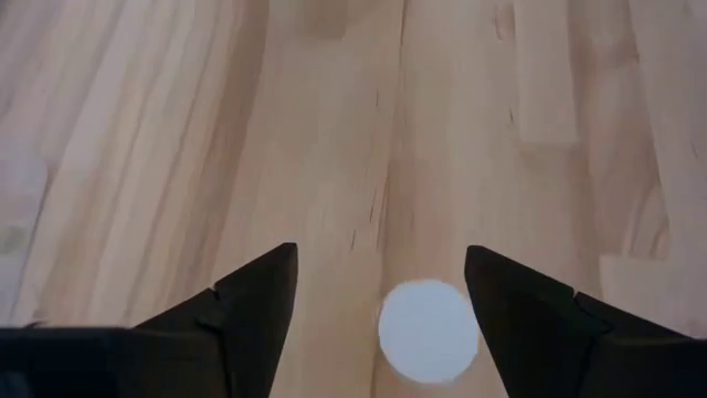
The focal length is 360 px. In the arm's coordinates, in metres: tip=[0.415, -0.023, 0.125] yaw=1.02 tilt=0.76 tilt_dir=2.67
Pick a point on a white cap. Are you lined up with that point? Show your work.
White cap: pixel (429, 330)
Where the gripper would land if lowered straight down: (388, 297)
Offset right in the image: about 0.017 m
Offset up in the image: about -0.015 m
Image right, in the arm's axes = (cos(yaw), sin(yaw)) = (cos(1.02), sin(1.02)) = (0.523, 0.852)
Image up, in the arm's axes = (-sin(yaw), cos(yaw)) = (-0.852, 0.523)
Move = offset right * image right + offset up * image up = 0.017 * (0.523, 0.852) + (-0.015) * (-0.852, 0.523) = (0.022, 0.007) m
New position = tip + move = (0.415, -0.023) + (0.022, 0.007) = (0.437, -0.016) m
Length of the move = sqrt(0.022^2 + 0.007^2) = 0.023 m
Lined up (within 0.02 m)? 0.023 >= 0.02, so no
